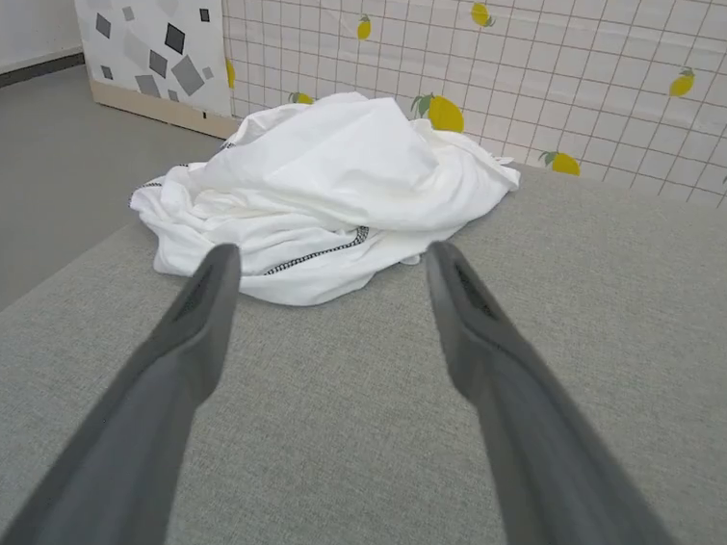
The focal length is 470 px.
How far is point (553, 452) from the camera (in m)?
0.061
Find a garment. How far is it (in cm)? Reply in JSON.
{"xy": [324, 189], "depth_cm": 29.4}
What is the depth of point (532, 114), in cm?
91.5
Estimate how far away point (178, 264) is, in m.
0.310
